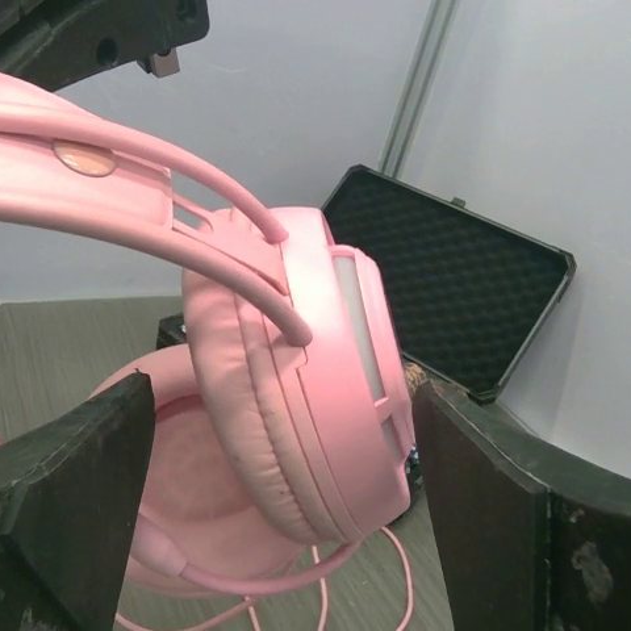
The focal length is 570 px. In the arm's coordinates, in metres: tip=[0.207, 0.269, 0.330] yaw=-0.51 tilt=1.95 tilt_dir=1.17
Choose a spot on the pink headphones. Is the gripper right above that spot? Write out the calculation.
Pink headphones: at (281, 446)
Where the gripper would land: (281, 391)
Offset right in the image ≈ 0.000 m
Offset up in the image ≈ -0.021 m
Image right, in the arm's axes = (cos(yaw), sin(yaw)) = (cos(-0.51), sin(-0.51)) = (0.873, -0.488)
Image up, in the arm's axes = (-sin(yaw), cos(yaw)) = (0.488, 0.873)
Move = offset right × image right + offset up × image up = 0.000 × (0.873, -0.488) + (-0.021) × (0.488, 0.873) = (-0.010, -0.018) m
Target = tip + move = (0.207, 0.269) + (-0.010, -0.018) = (0.197, 0.251) m
Distance to move = √((-0.010)² + (-0.018)²) = 0.021 m
Lined up (within 0.02 m)? 0.021 ≥ 0.02, so no
